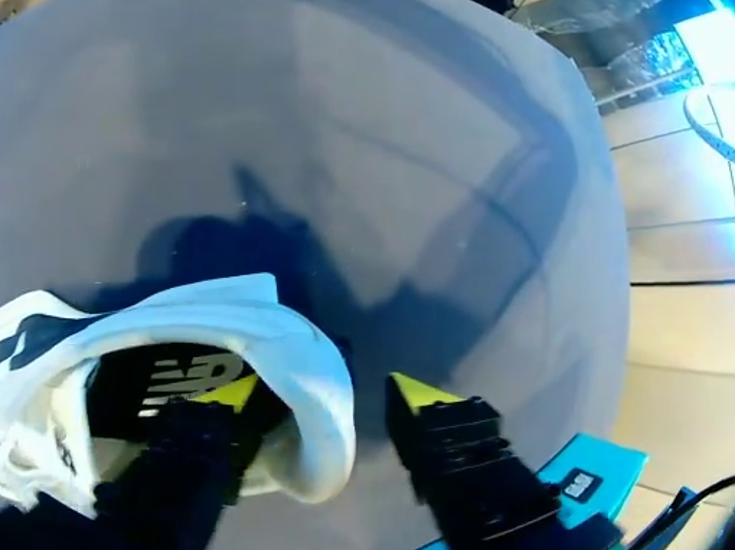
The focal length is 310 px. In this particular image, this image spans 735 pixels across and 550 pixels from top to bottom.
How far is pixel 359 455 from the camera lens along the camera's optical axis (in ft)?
0.650

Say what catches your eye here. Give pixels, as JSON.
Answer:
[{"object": "shoe", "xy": [157, 341]}]

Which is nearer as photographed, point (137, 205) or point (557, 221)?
point (137, 205)

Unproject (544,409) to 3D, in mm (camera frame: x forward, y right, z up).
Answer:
(295, 215, -160)

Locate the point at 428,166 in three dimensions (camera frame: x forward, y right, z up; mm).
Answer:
(222, 49, 83)

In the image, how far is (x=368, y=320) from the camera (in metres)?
0.199

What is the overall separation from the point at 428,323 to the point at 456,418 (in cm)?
13.5

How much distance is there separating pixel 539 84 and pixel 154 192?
465 mm

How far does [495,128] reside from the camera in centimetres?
25.9

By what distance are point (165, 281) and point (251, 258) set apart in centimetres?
5.4

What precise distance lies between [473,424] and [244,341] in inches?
2.88

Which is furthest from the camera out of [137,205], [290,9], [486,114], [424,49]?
[486,114]

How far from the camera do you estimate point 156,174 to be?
0.469 ft

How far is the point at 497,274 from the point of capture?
0.823ft

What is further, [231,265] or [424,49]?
[424,49]

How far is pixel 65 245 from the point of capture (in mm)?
117

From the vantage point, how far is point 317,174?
0.608 ft

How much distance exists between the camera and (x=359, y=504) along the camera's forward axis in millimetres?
199
